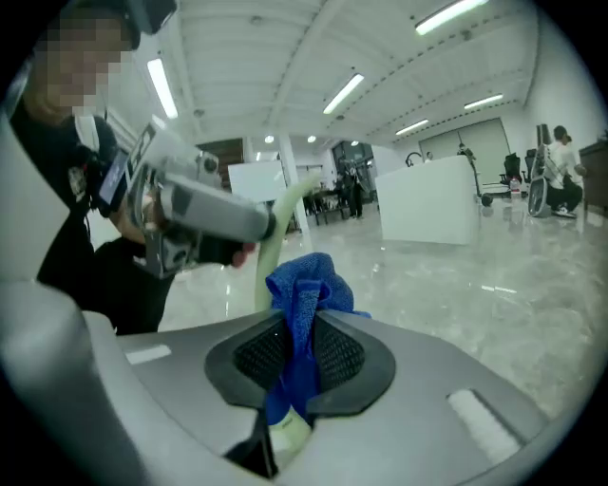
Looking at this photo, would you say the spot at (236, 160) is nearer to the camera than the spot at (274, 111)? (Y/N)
N.
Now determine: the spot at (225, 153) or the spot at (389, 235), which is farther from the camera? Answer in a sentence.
Seen from the camera, of the spot at (225, 153) and the spot at (389, 235) the further one is the spot at (225, 153).
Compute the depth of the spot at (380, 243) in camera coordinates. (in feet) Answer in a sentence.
From where the picture was taken, the spot at (380, 243) is about 3.7 ft away.
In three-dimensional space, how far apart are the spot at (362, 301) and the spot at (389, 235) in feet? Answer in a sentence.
From the spot at (362, 301) to the spot at (389, 235) it is 2.8 ft.
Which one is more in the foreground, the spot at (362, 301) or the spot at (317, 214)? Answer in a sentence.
Between the spot at (362, 301) and the spot at (317, 214), the one closer to the camera is the spot at (362, 301).
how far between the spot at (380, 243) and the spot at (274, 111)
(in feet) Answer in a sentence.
Measured point to point, the spot at (380, 243) and the spot at (274, 111) are 10.8 ft apart.
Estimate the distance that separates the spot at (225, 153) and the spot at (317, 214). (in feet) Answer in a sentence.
The distance from the spot at (225, 153) to the spot at (317, 214) is 9.9 ft.
